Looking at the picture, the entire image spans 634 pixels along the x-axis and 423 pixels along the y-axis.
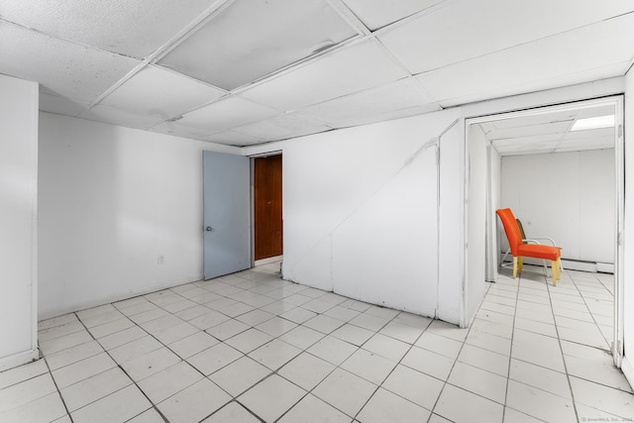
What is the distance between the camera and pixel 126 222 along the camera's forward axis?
378cm

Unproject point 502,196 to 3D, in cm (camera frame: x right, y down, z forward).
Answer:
(406, -32, 589)

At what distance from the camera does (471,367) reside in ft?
7.33

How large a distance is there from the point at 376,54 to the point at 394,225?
2058 mm

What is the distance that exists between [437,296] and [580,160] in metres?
4.58

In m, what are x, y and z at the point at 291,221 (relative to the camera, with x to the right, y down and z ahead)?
(-0.42, 0.17, 4.53)

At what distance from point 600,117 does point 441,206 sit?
2.11m

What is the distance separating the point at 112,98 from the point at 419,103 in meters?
3.07

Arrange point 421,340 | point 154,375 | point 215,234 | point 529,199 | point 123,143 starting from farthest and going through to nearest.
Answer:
point 529,199 → point 215,234 → point 123,143 → point 421,340 → point 154,375

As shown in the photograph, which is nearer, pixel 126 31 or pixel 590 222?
pixel 126 31

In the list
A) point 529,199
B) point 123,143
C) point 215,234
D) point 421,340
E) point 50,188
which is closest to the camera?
point 421,340

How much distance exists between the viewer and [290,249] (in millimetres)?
4566

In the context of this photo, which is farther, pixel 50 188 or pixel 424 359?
pixel 50 188

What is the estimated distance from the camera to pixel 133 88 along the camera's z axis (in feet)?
7.90

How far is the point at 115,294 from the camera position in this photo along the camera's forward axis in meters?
3.66

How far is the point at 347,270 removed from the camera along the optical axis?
3.85 meters

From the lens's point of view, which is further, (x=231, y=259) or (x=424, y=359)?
(x=231, y=259)

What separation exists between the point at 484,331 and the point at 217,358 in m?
2.69

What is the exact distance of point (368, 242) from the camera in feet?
11.9

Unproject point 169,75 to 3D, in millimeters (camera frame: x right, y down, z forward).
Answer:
(-1181, -1089, 2164)

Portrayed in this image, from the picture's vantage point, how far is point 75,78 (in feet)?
7.31

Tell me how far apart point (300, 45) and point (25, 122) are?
8.14 ft

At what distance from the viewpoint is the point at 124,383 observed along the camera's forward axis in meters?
2.04
